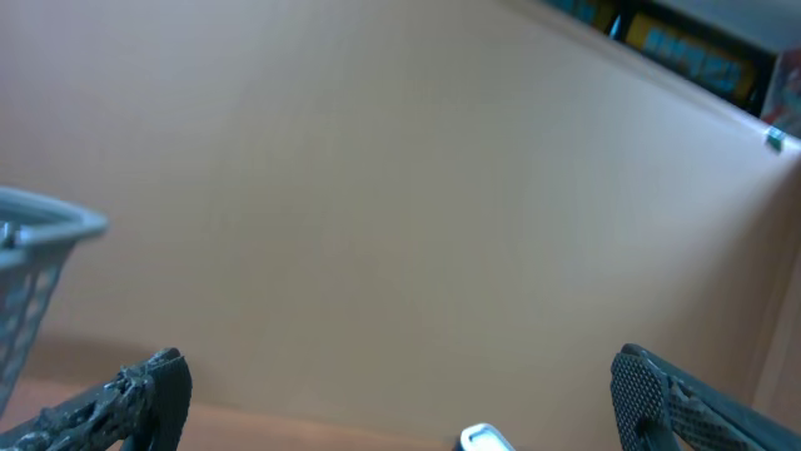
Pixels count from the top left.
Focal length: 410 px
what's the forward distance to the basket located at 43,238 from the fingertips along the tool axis Something like 6.0 inches.
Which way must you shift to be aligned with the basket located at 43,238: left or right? The answer is left.
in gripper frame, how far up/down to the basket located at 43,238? Move 1.8 inches down.
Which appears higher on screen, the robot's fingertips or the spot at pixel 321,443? In the image, the robot's fingertips appear higher than the spot at pixel 321,443.
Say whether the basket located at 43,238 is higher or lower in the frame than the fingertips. The basket located at 43,238 is higher in the frame.
